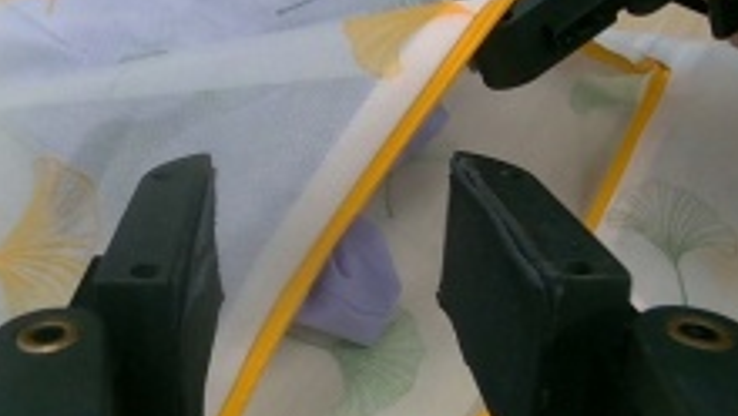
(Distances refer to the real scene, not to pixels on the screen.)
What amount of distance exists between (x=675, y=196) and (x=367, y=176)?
201 millimetres

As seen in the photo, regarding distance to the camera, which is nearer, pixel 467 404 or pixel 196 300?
pixel 196 300

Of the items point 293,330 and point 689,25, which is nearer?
point 293,330

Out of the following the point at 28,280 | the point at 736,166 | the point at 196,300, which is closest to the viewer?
the point at 196,300

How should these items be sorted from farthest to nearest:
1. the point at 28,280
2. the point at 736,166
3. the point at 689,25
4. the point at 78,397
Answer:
the point at 689,25 > the point at 736,166 > the point at 28,280 > the point at 78,397

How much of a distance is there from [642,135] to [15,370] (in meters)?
0.34

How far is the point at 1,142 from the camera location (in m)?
0.28

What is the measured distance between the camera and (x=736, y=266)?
0.32 metres

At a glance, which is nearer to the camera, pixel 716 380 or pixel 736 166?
pixel 716 380

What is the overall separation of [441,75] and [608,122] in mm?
198

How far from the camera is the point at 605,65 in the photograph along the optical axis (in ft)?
1.30

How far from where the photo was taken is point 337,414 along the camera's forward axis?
242 mm

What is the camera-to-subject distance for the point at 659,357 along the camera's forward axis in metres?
0.07

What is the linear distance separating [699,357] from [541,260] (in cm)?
1.7

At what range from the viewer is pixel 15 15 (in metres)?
0.33

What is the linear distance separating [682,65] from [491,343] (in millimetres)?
360

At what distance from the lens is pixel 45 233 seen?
0.26 metres

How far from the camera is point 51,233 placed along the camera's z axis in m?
0.26

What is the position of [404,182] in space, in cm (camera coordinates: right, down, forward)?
(1.4, -1.1, 31.8)

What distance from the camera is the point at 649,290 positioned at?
30.3 cm

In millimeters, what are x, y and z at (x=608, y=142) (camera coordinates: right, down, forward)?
(110, -31, 359)

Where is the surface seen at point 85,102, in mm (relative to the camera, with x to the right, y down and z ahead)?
(-117, -43, 285)

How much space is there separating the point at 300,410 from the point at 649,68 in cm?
27.0
